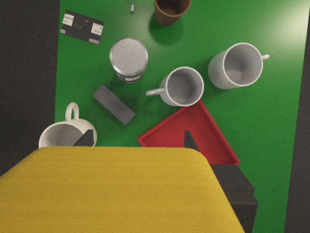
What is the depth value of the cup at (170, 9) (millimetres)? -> approximately 445 mm
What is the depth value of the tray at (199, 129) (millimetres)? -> approximately 472 mm
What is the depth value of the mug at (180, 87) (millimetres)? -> approximately 459 mm
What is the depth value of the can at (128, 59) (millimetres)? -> approximately 325 mm
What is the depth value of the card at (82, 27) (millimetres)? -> approximately 427 mm
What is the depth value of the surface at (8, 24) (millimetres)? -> approximately 1152 mm
